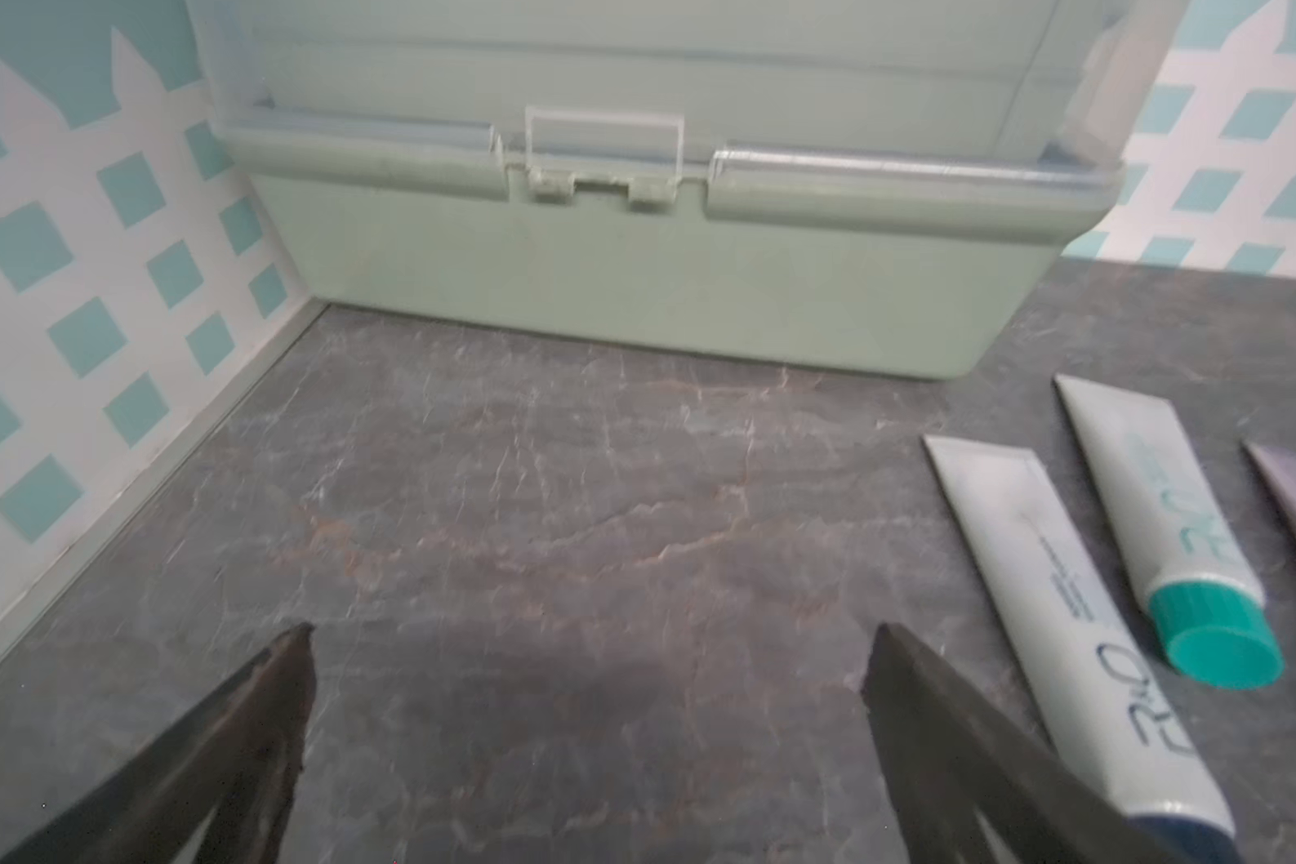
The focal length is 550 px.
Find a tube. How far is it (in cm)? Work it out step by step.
Location: (1192, 576)
Edge pixels: (1122, 550), (1216, 503)
Size in pixels = sqrt((1216 - 1122)^2 + (550 - 503)^2) = 105 px
Physical size: about 3.9 cm
Depth = focal length * physical size / size in pixels = 550 * 3.9 / 105 = 20.4 cm
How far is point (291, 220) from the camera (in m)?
0.297
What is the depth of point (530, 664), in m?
0.194
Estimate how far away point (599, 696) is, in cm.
18.6
